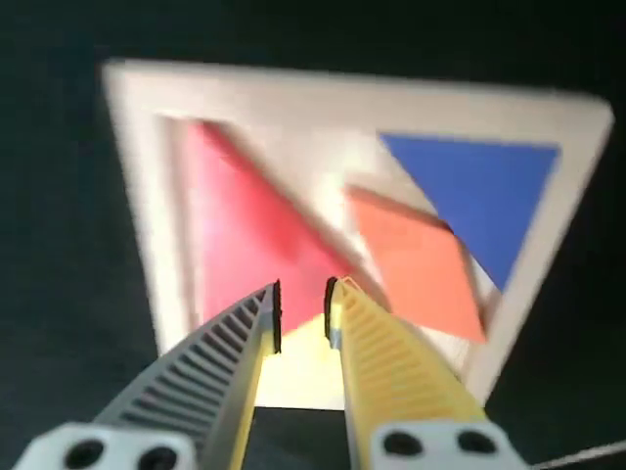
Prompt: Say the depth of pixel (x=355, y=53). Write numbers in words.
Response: One hundred thirteen millimetres

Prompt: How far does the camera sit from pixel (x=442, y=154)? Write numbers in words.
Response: One hundred twenty-five millimetres

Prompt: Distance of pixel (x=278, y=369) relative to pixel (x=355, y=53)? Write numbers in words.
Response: One hundred twenty millimetres

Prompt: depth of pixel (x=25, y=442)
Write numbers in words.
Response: Two hundred three millimetres

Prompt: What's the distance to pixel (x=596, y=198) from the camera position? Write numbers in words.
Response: One hundred thirty-seven millimetres

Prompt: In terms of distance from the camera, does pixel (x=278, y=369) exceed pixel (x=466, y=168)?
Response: Yes

